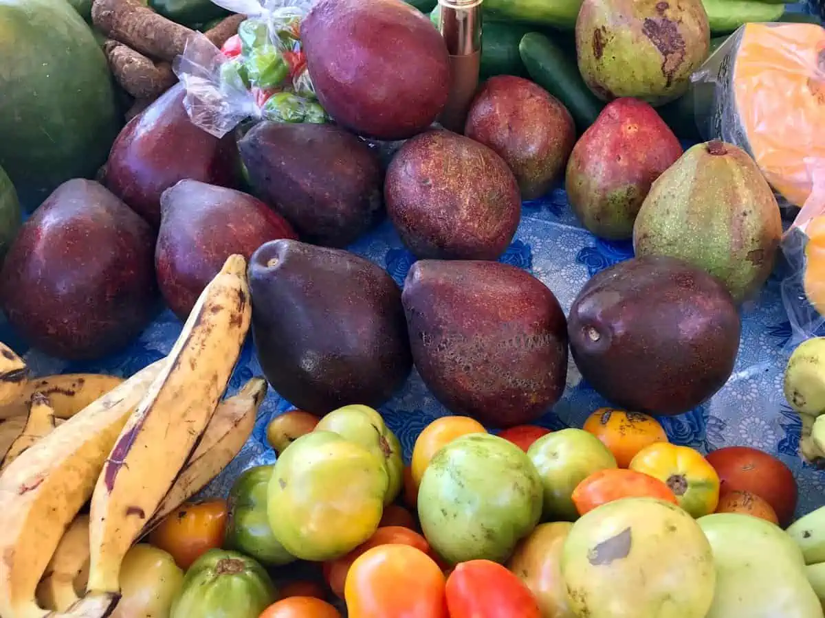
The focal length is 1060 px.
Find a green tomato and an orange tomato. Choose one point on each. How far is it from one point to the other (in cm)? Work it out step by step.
Green tomato: pixel (326, 495), depth ≈ 60.3 cm
Orange tomato: pixel (618, 489), depth ≈ 59.6 cm
Difference across the image ≈ 16.5 cm
Depth difference = 60.3 − 59.6 = 0.7 cm
Straight-line distance = √(difference across the image² + depth difference²) = √(16.5² + 0.7²) = 16.5 cm
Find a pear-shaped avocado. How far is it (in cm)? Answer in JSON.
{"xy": [326, 325], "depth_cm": 73.4}
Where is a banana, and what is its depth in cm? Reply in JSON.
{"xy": [166, 428], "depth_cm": 63.3}
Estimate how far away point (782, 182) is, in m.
0.88
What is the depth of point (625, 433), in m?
0.71
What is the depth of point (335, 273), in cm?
74.8
